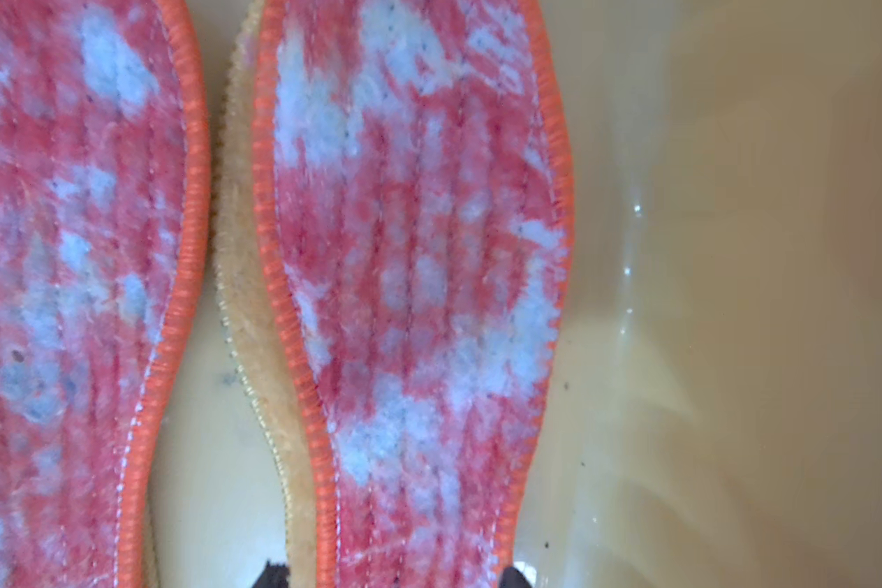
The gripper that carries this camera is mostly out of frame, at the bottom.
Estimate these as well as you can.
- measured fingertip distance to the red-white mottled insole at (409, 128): 9 cm
